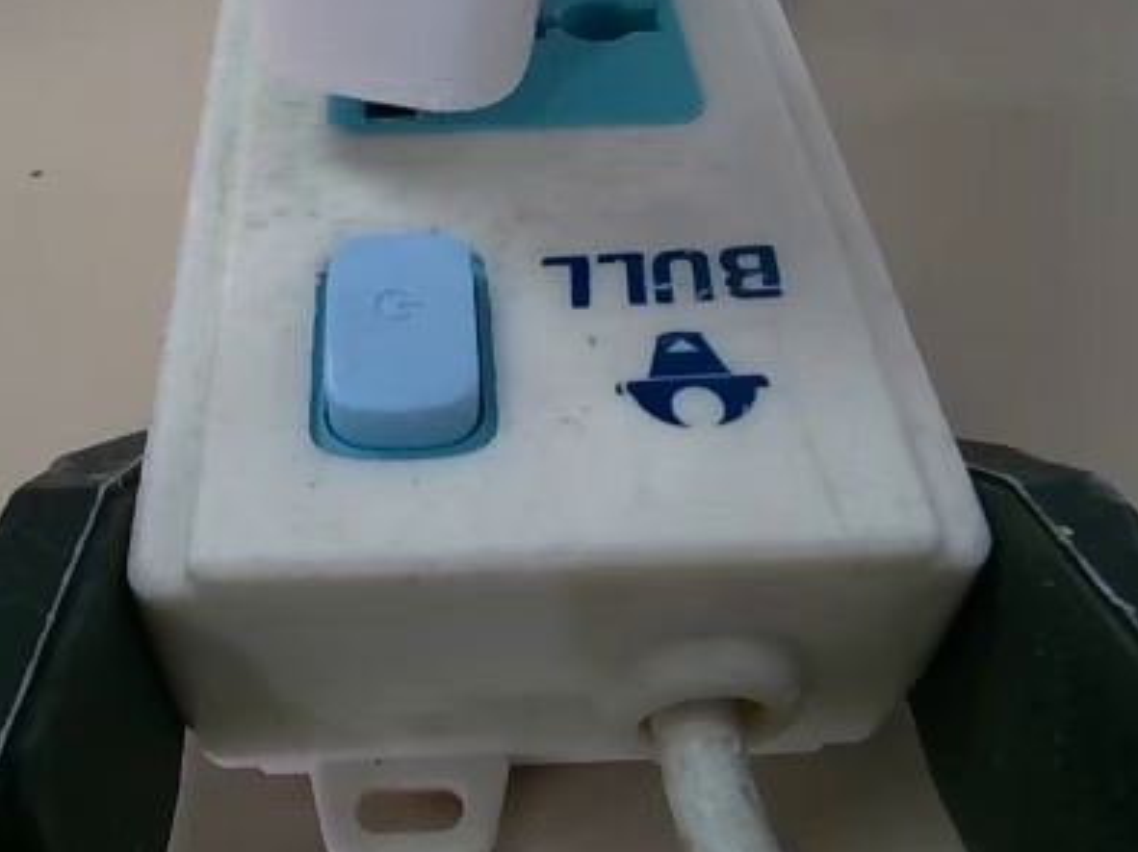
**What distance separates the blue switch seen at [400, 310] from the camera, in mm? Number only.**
80

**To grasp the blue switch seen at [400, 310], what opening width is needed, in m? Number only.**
0.011

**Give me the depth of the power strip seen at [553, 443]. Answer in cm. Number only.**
7.6

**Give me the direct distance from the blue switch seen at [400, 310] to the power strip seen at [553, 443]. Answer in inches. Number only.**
0.6

